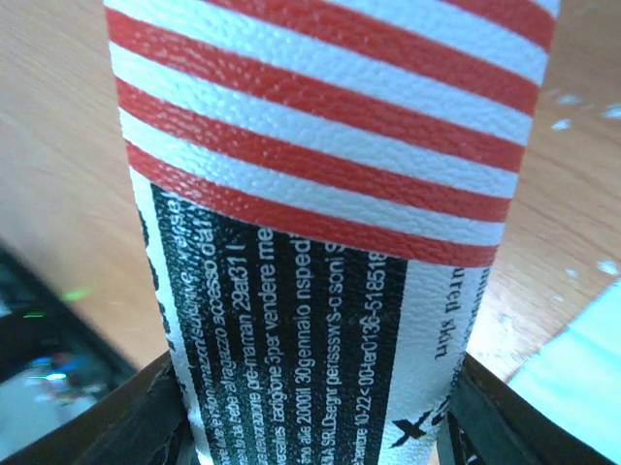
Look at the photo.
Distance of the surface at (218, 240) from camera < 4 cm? No
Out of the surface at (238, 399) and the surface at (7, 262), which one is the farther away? The surface at (7, 262)
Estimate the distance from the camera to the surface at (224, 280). 5.8 cm
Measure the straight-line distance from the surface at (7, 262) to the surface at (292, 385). 45.8 cm
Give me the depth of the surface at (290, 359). 6.5 cm
